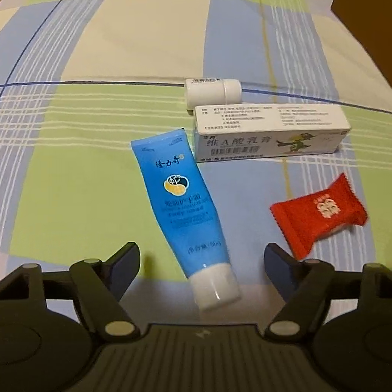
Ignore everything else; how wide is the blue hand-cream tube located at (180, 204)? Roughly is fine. Approximately 40 millimetres.
